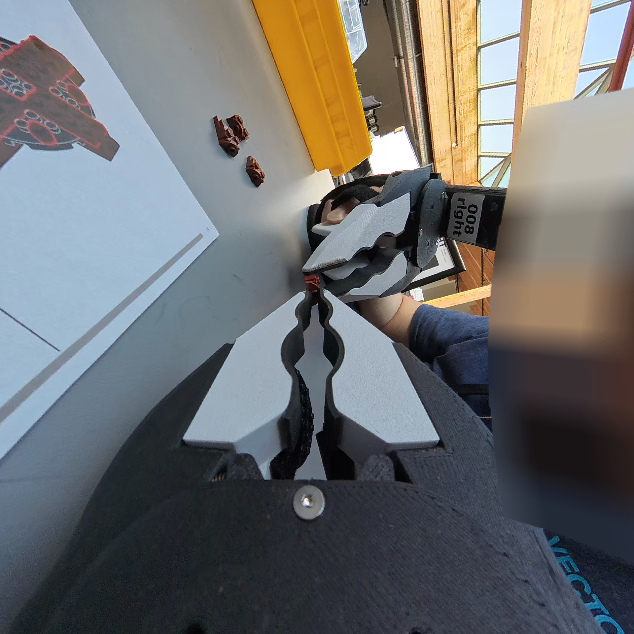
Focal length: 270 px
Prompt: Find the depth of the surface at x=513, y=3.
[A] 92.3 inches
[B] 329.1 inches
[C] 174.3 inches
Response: C

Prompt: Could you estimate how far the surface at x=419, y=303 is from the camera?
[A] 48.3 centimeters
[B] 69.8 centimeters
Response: A

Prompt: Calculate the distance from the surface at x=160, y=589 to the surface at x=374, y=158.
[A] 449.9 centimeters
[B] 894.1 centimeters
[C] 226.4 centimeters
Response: A

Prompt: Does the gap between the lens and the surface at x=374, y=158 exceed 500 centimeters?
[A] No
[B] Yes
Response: A

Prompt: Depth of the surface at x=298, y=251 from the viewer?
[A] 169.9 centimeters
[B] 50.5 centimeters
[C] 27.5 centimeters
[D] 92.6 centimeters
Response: C

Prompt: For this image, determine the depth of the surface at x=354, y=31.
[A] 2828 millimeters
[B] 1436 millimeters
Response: B

